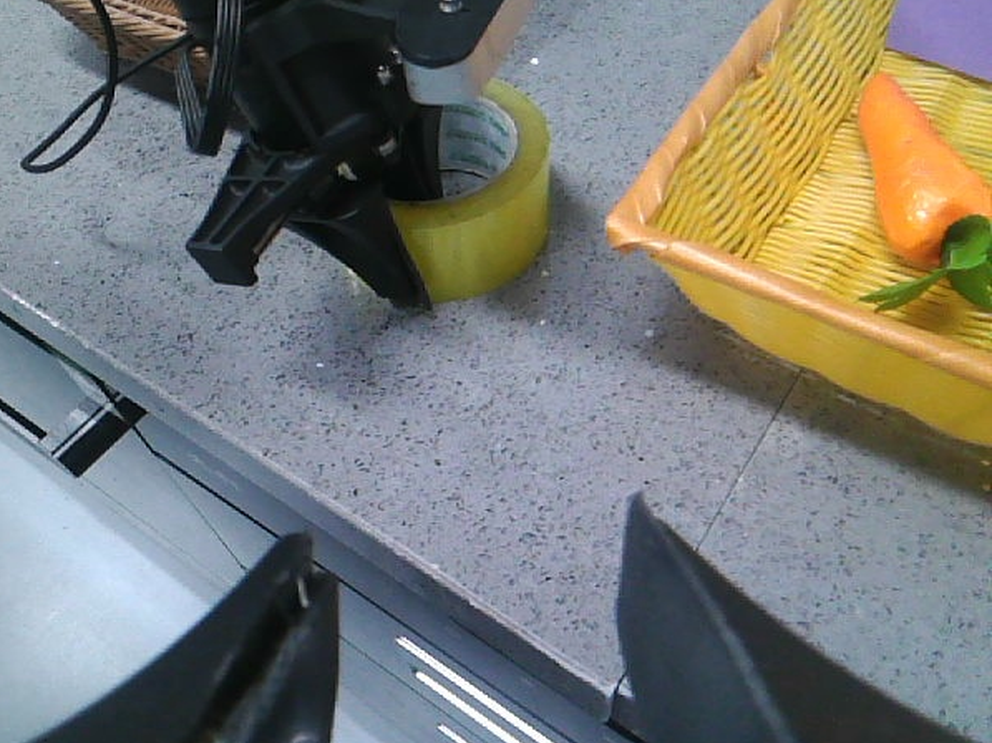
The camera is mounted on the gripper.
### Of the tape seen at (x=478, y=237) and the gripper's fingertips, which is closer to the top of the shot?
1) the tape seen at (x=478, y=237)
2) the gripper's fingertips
1

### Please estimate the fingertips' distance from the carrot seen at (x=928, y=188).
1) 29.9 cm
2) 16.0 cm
1

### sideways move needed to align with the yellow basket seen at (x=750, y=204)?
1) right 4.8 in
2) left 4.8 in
1

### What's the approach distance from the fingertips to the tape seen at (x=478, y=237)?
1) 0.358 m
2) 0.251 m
2

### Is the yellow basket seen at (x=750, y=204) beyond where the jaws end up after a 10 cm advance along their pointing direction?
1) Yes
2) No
1

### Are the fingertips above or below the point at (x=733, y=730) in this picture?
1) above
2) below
1

